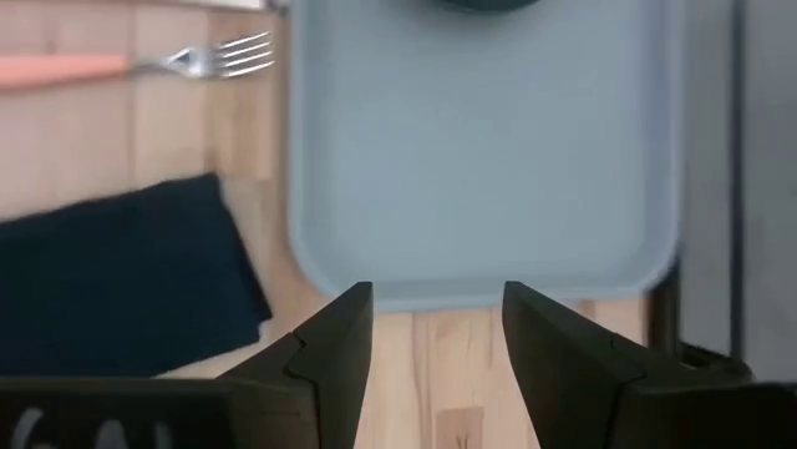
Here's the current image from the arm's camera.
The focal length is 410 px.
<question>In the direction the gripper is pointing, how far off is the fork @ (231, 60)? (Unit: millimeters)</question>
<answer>213 mm</answer>
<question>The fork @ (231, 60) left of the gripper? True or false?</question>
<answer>true</answer>
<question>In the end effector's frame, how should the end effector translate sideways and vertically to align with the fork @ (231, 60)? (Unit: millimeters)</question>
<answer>130 mm to the left / 65 mm up</answer>
